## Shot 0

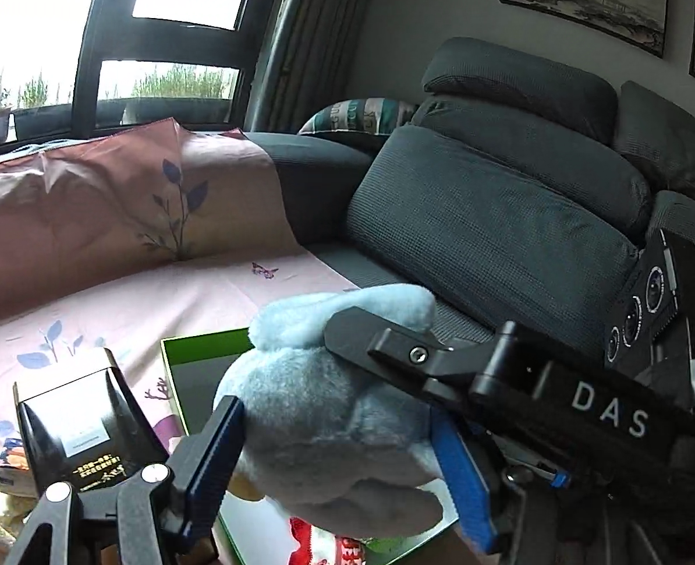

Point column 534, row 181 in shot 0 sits 0.715 m from the camera.
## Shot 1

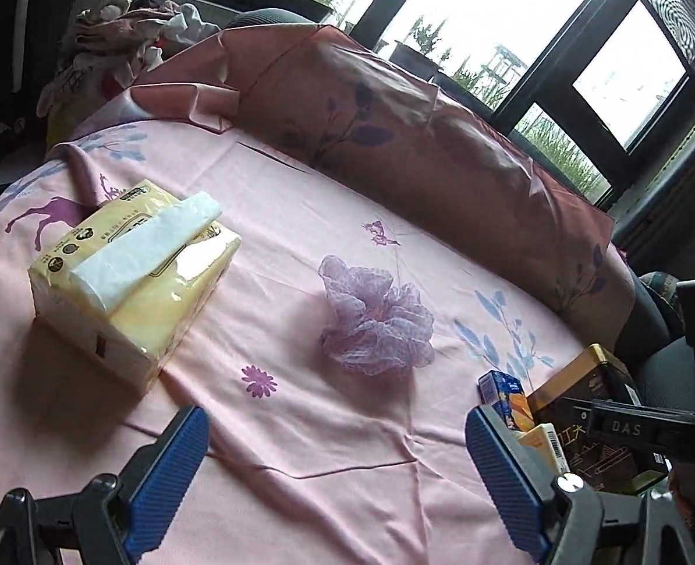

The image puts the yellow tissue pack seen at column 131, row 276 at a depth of 0.151 m.
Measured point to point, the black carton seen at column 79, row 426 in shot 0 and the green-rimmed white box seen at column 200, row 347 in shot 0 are 0.181 m apart.
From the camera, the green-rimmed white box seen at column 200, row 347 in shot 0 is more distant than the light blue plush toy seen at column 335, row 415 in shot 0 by 0.222 m.
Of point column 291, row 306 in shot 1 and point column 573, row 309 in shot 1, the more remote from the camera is point column 573, row 309 in shot 1.
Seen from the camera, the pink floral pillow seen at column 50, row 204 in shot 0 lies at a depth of 0.402 m.
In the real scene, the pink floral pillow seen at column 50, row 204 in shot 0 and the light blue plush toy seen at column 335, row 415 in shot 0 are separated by 0.568 m, point to point.
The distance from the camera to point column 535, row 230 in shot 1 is 0.620 m.
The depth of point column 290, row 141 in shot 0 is 0.833 m.
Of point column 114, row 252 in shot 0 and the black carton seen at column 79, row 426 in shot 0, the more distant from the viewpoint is point column 114, row 252 in shot 0.
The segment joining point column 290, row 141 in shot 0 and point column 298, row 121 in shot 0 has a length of 0.448 m.
